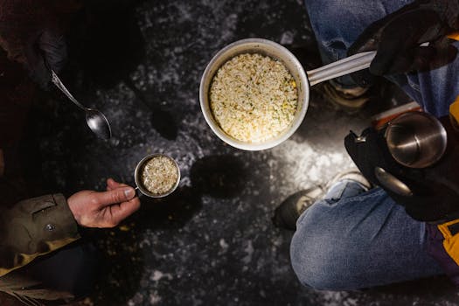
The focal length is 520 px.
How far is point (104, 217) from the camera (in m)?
0.924
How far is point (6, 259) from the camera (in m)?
0.869
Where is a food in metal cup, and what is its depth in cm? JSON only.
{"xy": [157, 175], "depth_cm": 96.5}
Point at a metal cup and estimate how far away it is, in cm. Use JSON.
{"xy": [416, 139], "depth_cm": 78.4}
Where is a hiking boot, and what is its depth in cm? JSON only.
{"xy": [310, 197], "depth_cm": 103.1}
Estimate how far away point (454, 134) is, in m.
0.786
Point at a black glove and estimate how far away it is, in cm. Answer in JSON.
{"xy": [46, 57], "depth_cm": 94.9}
